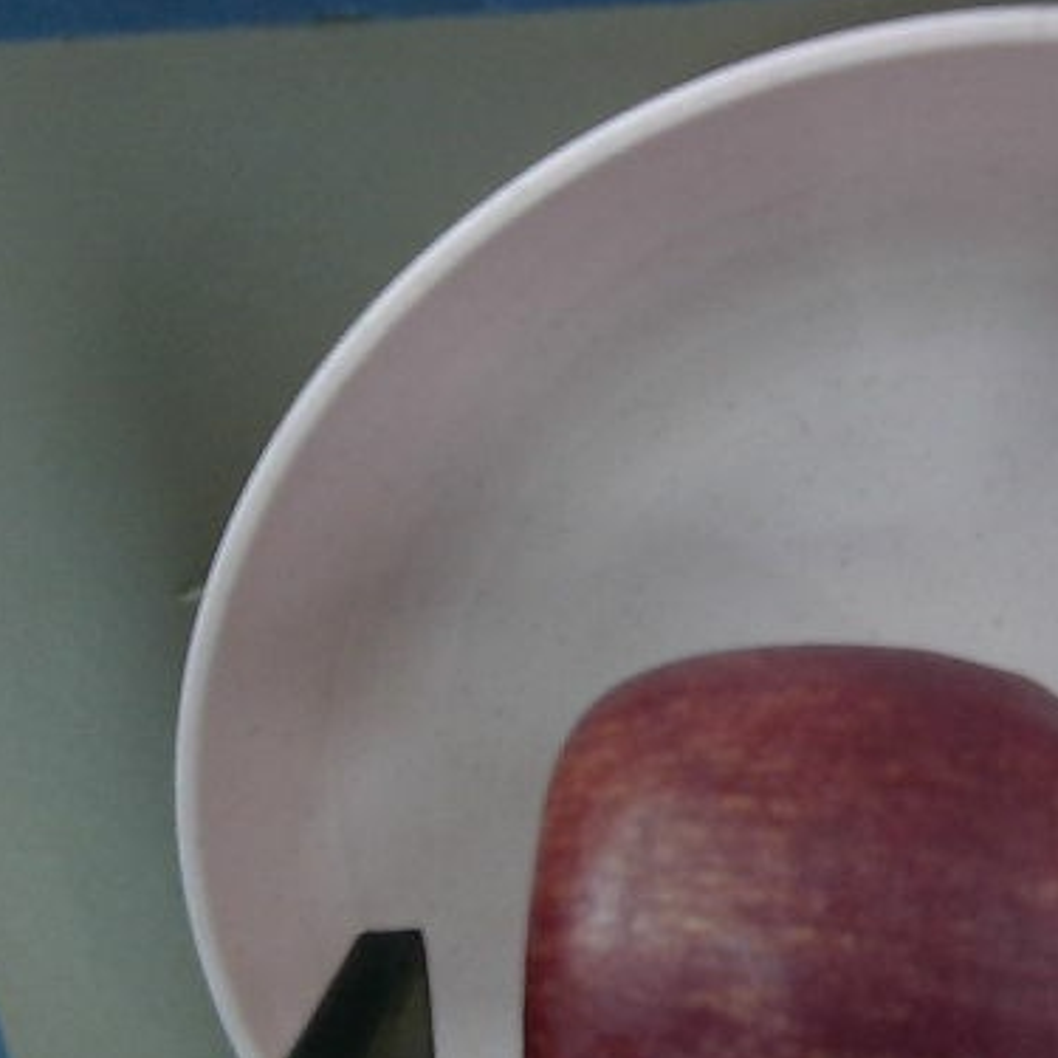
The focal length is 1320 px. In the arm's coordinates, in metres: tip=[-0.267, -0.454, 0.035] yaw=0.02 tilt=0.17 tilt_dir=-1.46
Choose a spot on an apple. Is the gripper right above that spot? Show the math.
Apple: pixel (867, 983)
Going straight down, the gripper lands at: (823, 961)
Gap right in the image: about 0.002 m
Gap up in the image: about 0.026 m
Image right, in the arm's axes = (cos(yaw), sin(yaw)) = (cos(0.02), sin(0.02)) = (1.000, 0.020)
Image up, in the arm's axes = (-sin(yaw), cos(yaw)) = (-0.020, 1.000)
Move = gap right * image right + gap up * image up = 0.002 * (1.000, 0.020) + 0.026 * (-0.020, 1.000) = (0.001, 0.026) m
New position = tip + move = (-0.267, -0.454) + (0.001, 0.026) = (-0.266, -0.428) m
Length of the move = sqrt(0.001^2 + 0.026^2) = 0.026 m
Lined up (within 0.02 m)? 0.026 >= 0.02, so no
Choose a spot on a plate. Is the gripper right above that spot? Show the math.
Plate: pixel (932, 337)
Going straight down, the gripper lands at: (823, 961)
Gap right in the image: about 0.014 m
Gap up in the image: about 0.070 m
Image right, in the arm's axes = (cos(yaw), sin(yaw)) = (cos(0.02), sin(0.02)) = (1.000, 0.020)
Image up, in the arm's axes = (-sin(yaw), cos(yaw)) = (-0.020, 1.000)
Move = gap right * image right + gap up * image up = 0.014 * (1.000, 0.020) + 0.070 * (-0.020, 1.000) = (0.013, 0.070) m
New position = tip + move = (-0.267, -0.454) + (0.013, 0.070) = (-0.254, -0.384) m
Length of the move = sqrt(0.013^2 + 0.070^2) = 0.071 m
Lined up (within 0.02 m)? 0.071 >= 0.02, so no
